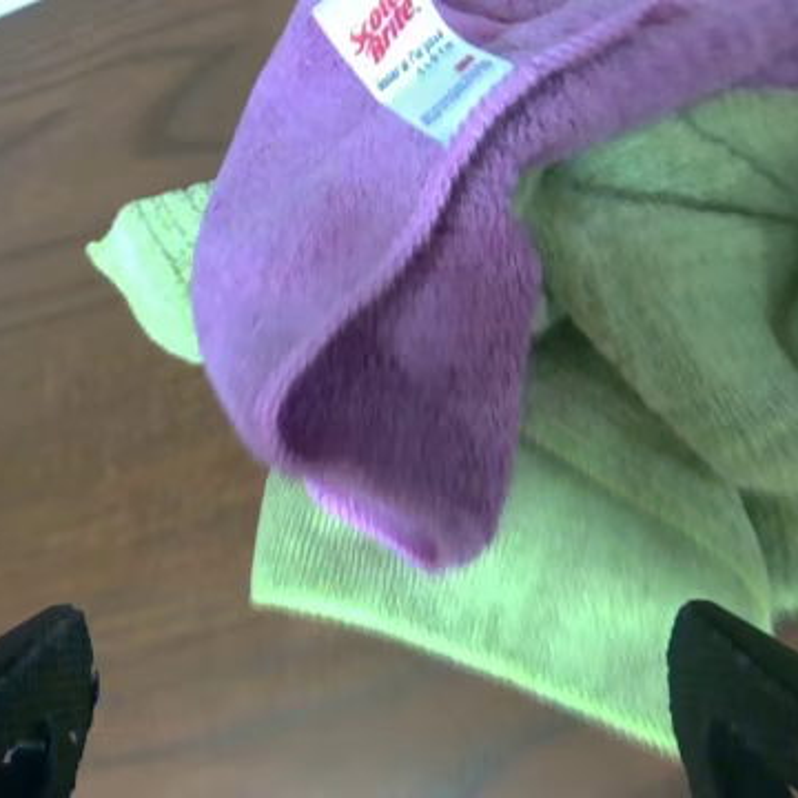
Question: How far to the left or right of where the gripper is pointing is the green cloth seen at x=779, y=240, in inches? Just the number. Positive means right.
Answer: +3.7

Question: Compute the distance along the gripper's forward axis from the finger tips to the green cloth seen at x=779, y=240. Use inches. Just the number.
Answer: 3.7

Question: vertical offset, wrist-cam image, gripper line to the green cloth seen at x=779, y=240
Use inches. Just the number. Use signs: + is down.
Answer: -1.4

